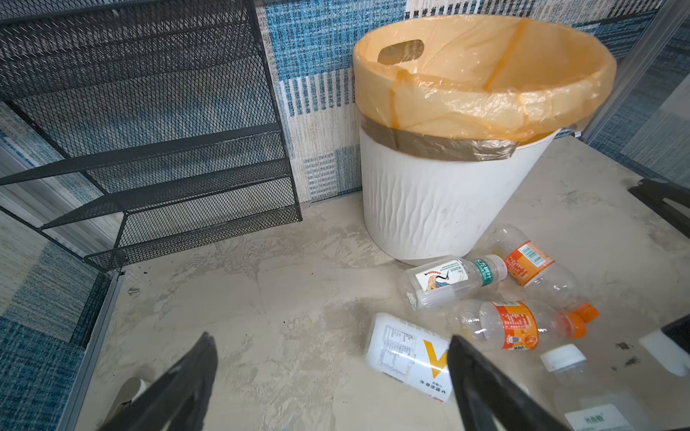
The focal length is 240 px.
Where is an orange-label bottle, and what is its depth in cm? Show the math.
Location: (521, 327)
Edge pixels: (504, 327), (535, 320)
Size in pixels = √((535 − 504)² + (327 − 320)²) = 32 px
Actual size ≈ 4.1 cm
Distance from the camera = focal length × actual size / size in pixels = 240 × 4.1 / 32 = 30.7 cm
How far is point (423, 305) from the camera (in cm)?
34.0
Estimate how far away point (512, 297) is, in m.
0.385
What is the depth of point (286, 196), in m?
0.517
